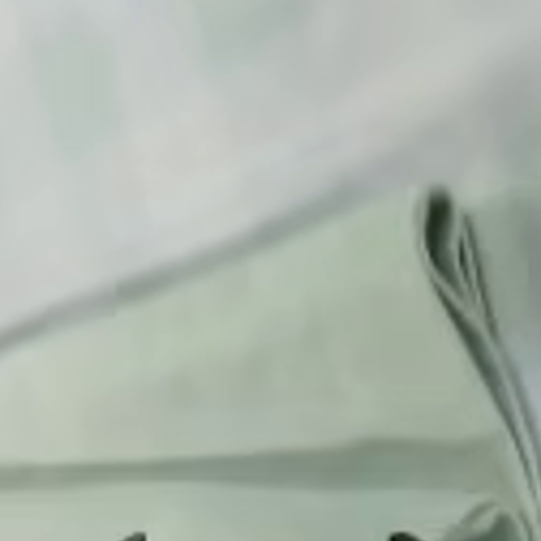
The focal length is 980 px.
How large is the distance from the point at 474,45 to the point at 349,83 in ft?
0.11

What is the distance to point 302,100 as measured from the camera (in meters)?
0.25

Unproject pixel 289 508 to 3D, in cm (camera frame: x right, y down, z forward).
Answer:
(0.6, 6.9, 27.9)

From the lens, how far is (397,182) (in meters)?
0.23

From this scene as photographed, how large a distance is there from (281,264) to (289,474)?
2.40 inches

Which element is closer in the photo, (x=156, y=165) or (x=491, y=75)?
(x=491, y=75)

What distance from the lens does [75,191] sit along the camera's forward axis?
1.060 ft

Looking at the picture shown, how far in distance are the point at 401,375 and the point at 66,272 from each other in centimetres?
14.2

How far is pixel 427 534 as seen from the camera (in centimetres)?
24.3

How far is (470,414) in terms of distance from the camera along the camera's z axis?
22.8 cm

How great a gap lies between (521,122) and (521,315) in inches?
1.62

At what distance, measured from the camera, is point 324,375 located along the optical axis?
10.23 inches

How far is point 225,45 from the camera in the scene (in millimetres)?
261

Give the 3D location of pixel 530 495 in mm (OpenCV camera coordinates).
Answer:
(59, 51, 220)

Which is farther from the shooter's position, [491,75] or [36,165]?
[36,165]

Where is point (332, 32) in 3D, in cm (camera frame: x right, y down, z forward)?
(1.4, -5.5, 23.7)

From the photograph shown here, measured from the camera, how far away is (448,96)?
0.22 meters

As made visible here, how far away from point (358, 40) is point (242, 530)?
0.15 meters

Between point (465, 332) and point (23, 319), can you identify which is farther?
point (23, 319)

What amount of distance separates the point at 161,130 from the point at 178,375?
0.07 metres

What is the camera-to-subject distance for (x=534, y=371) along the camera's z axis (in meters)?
0.22
